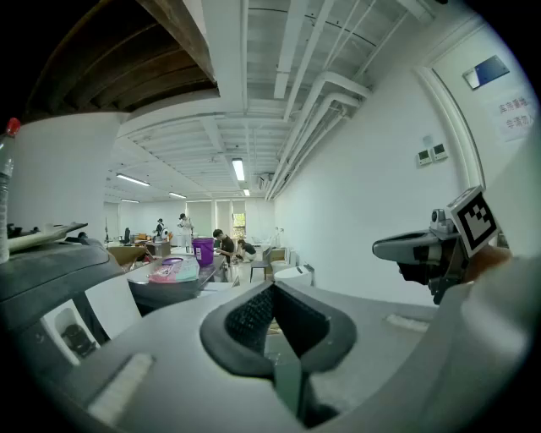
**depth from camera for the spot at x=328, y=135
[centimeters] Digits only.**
147.0

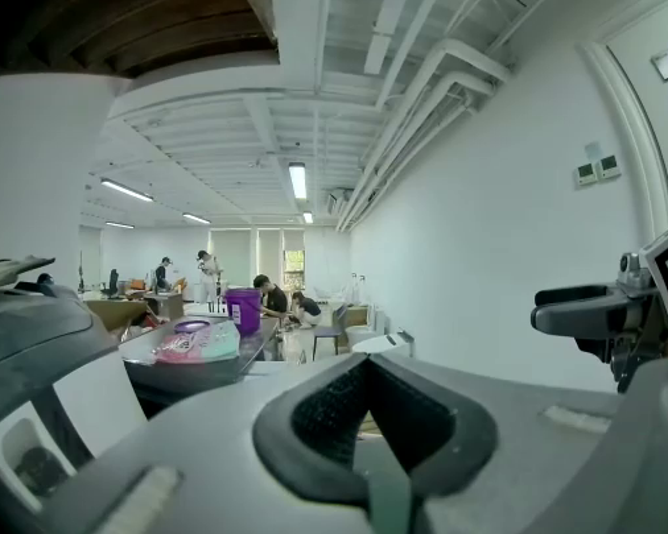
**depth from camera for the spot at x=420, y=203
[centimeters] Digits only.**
187.8

